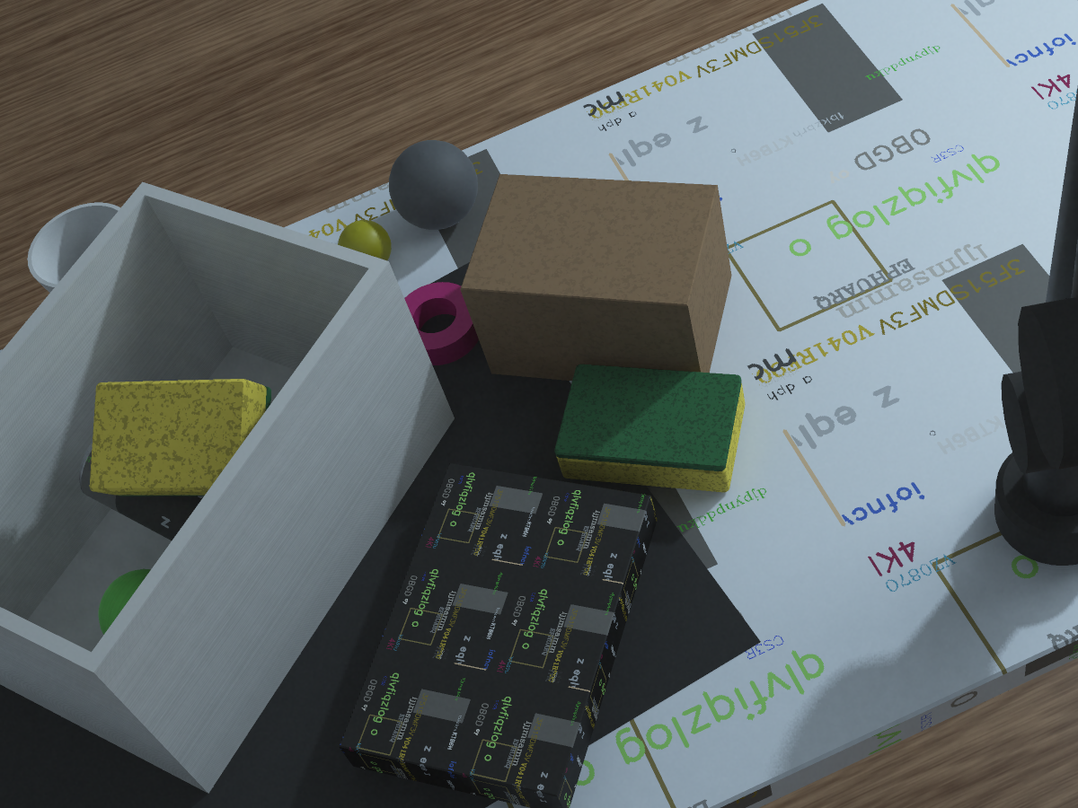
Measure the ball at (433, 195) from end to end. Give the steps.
True size ≈ 6.5 cm
Edge pixels: (433, 140), (433, 229)
Size in the image = 229 - 140 = 89 px
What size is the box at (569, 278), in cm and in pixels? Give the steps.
True size ≈ 18.6 cm
Edge pixels: (465, 273), (728, 287)
Size in the image = √((728 - 465)² + (287 - 273)²) = 263 px
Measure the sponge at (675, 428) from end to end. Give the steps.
True size ≈ 11.6 cm
Edge pixels: (562, 418), (740, 434)
Size in the image = √((740 - 562)² + (434 - 418)²) = 179 px
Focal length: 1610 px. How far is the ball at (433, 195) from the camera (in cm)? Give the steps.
Distance = focal length · true size / size in the image = 1610 · 6.5 / 89 = 117.6 cm
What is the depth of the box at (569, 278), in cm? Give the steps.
Distance = focal length · true size / size in the image = 1610 · 18.6 / 263 = 113.9 cm
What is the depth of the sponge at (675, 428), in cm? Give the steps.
Distance = focal length · true size / size in the image = 1610 · 11.6 / 179 = 104.3 cm
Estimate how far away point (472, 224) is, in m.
1.221
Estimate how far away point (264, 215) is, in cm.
223.7
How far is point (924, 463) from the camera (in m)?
1.025
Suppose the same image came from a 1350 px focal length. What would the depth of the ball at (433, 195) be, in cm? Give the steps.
Distance = focal length · true size / size in the image = 1350 · 6.5 / 89 = 98.6 cm
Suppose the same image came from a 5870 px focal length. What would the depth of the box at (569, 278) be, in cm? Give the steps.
Distance = focal length · true size / size in the image = 5870 · 18.6 / 263 = 415.1 cm
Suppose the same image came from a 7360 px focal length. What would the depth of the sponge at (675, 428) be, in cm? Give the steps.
Distance = focal length · true size / size in the image = 7360 · 11.6 / 179 = 477.0 cm
